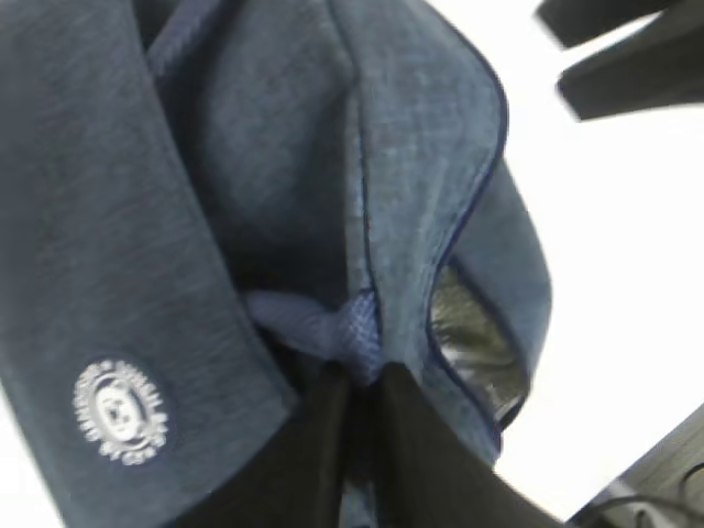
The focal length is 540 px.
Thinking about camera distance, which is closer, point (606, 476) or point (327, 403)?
point (327, 403)

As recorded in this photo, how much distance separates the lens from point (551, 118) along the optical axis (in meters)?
0.377

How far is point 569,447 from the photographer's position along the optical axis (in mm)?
335

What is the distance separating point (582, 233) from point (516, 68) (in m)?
0.121

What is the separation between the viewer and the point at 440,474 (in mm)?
74

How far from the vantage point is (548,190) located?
36.8 cm

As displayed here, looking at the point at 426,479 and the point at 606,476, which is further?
the point at 606,476

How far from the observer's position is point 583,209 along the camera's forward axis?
371 mm

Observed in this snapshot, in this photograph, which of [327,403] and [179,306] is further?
[179,306]

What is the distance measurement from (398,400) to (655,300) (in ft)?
1.103

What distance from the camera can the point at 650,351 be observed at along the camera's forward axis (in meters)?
0.360

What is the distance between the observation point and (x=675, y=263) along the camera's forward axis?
0.378 metres

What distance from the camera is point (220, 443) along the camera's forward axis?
123 mm

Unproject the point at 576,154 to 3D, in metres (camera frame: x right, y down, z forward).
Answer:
(0.157, -0.063, 0.379)

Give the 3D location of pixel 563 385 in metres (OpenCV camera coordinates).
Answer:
(0.133, 0.088, 0.343)

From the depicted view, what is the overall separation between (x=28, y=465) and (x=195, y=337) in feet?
0.711

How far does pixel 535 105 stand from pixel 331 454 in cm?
34.5

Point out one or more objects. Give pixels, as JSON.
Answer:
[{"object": "lunch bag", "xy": [276, 165]}]
